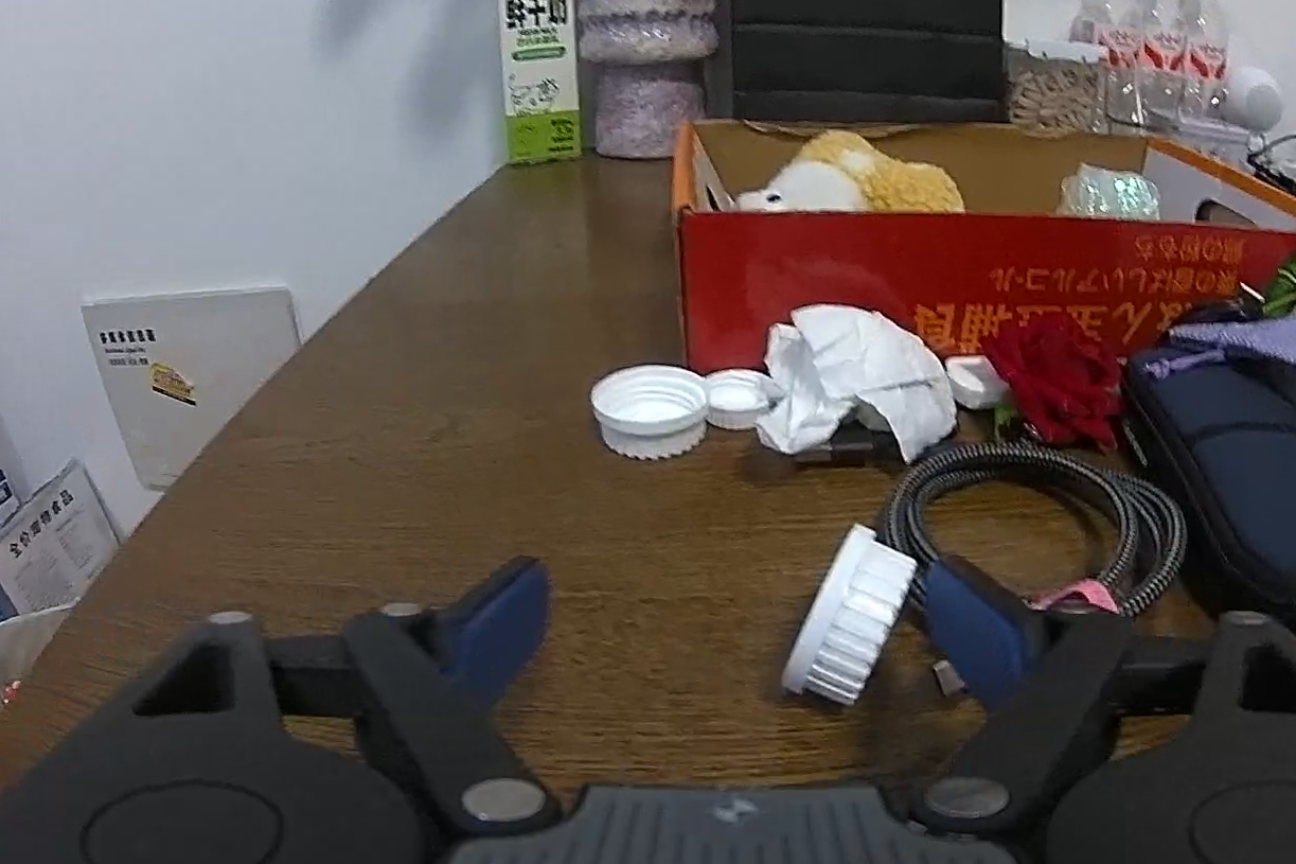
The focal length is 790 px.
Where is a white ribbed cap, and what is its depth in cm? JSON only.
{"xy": [851, 624], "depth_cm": 15.9}
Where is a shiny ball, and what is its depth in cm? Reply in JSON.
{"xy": [1111, 193], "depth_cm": 41.1}
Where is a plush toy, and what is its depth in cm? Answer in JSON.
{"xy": [862, 174], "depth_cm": 41.2}
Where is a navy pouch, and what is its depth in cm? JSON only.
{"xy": [1264, 503], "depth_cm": 19.3}
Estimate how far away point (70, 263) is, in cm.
87.3
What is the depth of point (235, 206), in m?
0.850
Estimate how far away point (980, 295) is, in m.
0.294
